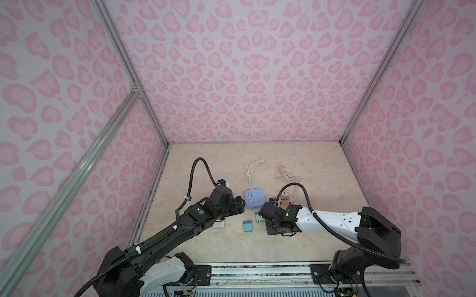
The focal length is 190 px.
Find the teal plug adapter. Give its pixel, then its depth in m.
(248, 225), 0.862 m
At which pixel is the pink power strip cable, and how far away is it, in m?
(280, 171), 1.056 m
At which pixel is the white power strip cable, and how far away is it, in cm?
(261, 160), 111.2 cm
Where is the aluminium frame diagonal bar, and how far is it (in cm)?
(56, 203), 53.2 cm
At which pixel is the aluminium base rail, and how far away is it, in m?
(270, 277), 0.751 m
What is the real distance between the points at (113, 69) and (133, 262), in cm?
79.5
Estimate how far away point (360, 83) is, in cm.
96.0
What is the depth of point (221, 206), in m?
0.629
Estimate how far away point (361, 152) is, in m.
1.097
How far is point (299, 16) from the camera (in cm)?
75.6
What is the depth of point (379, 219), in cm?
46.9
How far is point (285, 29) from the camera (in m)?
0.792
